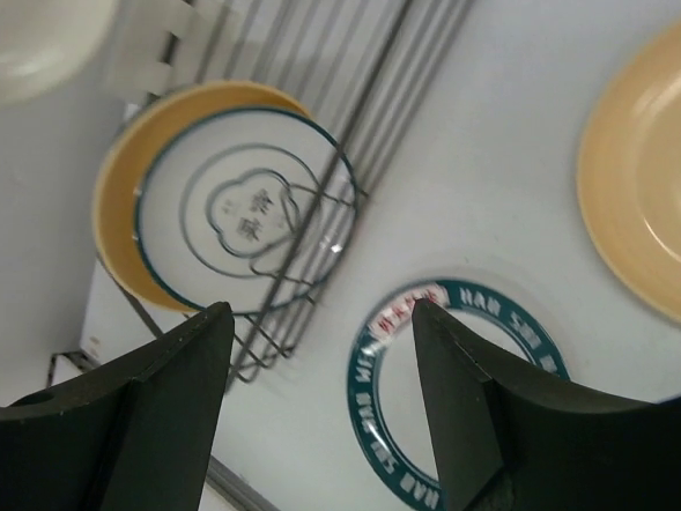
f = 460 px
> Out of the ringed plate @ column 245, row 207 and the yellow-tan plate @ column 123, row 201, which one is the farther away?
the ringed plate
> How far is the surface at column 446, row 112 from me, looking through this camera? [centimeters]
approx. 37 cm
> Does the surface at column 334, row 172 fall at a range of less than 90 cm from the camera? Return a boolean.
true
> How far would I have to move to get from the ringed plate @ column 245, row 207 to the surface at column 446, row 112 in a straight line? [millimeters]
approx. 181 mm
